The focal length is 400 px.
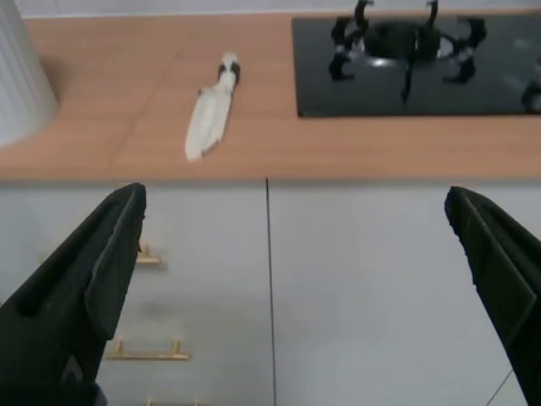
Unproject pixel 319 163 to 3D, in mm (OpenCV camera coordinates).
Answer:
(48, -38, 394)

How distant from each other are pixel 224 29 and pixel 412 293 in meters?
0.570

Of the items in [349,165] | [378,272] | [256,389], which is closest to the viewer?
[349,165]

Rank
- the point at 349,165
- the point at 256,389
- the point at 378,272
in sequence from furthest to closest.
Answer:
the point at 256,389, the point at 378,272, the point at 349,165

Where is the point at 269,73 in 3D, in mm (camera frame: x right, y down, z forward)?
(-1, -183, 568)

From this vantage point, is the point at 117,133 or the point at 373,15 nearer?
the point at 117,133

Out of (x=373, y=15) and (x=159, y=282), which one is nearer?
(x=159, y=282)

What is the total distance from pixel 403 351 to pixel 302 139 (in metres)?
0.435

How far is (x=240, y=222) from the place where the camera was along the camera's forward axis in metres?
0.456

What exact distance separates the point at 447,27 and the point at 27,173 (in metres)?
0.645

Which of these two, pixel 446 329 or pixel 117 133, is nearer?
pixel 117 133

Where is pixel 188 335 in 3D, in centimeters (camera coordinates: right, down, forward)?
(-13.1, 21.2, 63.3)

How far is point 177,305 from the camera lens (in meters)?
0.576

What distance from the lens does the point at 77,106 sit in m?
0.509

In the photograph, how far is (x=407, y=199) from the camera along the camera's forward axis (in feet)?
1.400

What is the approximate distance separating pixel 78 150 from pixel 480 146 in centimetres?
42.3

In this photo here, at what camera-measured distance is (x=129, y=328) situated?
0.622 m

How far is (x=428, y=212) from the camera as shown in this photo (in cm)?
44.0

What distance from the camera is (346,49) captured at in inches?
24.38

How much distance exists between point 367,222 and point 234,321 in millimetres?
269

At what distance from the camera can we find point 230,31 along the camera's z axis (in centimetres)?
74.6

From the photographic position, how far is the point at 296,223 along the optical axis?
17.96 inches

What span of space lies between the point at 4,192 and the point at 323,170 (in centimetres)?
34.2
